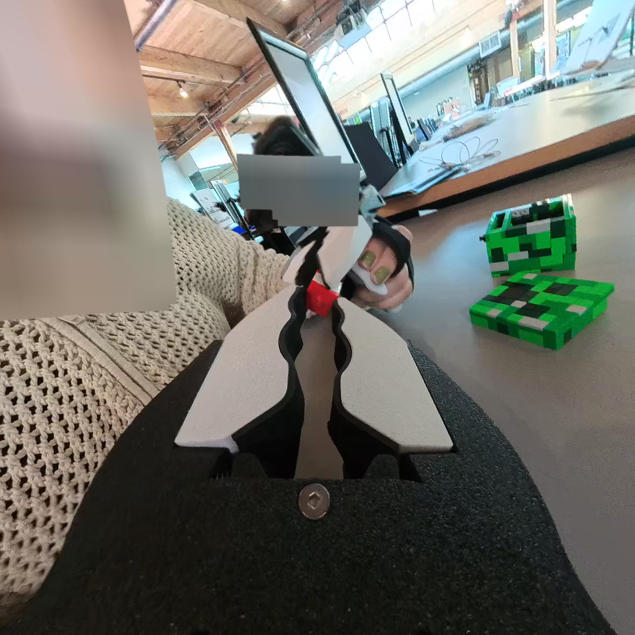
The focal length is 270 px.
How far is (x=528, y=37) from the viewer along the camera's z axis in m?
4.438

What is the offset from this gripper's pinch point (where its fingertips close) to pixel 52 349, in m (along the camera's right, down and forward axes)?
(-0.192, 0.033, 0.049)

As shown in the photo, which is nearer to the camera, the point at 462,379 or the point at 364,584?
the point at 364,584

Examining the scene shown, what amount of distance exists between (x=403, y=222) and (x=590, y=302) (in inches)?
18.83

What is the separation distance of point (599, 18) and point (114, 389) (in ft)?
4.403

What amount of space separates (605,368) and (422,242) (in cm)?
33.8

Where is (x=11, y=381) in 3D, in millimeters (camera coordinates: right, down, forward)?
(-198, 41, 172)

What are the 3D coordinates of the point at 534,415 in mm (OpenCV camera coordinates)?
(124, 56, 152)

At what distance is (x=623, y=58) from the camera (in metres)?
0.710

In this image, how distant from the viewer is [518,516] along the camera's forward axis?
5.1cm

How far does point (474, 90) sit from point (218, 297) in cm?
678.2

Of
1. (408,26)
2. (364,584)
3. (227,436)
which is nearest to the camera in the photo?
(364,584)

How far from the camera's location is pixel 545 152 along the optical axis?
1.539 feet

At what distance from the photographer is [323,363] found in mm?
277

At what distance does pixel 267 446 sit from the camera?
0.068m

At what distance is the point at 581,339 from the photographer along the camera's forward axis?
180mm

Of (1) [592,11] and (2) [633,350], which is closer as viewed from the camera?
(2) [633,350]

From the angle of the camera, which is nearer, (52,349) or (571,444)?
(571,444)

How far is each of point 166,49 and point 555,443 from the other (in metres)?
5.813

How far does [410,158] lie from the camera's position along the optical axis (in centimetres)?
146.0

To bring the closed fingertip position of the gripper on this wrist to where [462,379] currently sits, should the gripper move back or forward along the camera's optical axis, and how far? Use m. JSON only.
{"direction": "forward", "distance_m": 0.049}

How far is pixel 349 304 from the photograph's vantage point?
0.115 meters

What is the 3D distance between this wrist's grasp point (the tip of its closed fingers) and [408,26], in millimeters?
6965

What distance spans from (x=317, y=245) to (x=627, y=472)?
0.202m

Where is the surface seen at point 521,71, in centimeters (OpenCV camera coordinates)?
(349.3, -422.5, 457.2)

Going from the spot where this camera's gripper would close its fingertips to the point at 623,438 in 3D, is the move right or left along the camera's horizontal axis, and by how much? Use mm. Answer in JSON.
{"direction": "right", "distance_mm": 146}

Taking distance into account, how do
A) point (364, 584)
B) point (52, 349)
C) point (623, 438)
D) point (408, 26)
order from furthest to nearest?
point (408, 26)
point (52, 349)
point (623, 438)
point (364, 584)
